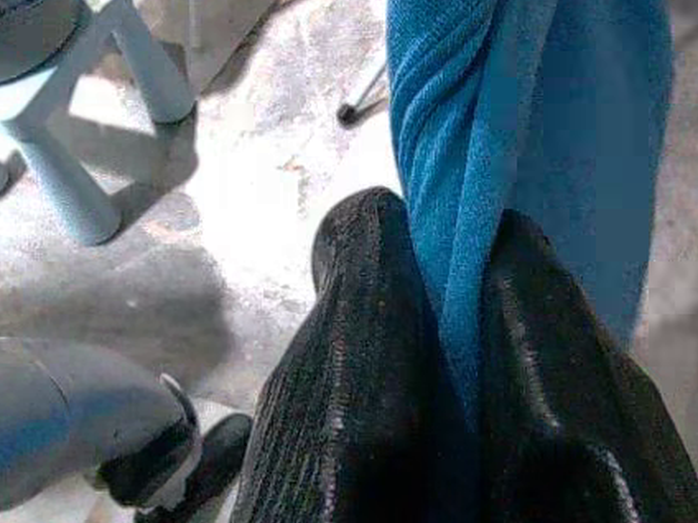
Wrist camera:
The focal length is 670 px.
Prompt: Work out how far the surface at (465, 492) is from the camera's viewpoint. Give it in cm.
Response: 6.9 centimetres

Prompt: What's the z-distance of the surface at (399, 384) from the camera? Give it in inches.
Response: 2.4 inches

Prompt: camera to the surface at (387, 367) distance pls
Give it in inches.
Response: 2.4 inches

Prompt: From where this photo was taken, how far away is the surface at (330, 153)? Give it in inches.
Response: 43.0 inches

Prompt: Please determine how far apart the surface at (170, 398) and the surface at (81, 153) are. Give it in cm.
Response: 72.5 centimetres

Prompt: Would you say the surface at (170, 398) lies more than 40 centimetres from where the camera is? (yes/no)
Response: yes

